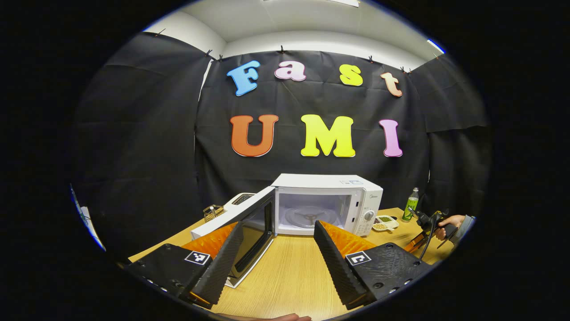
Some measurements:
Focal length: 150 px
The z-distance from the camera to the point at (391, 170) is 28.8 inches.
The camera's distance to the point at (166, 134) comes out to 24.0 inches.
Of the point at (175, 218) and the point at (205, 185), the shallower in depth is the point at (175, 218).
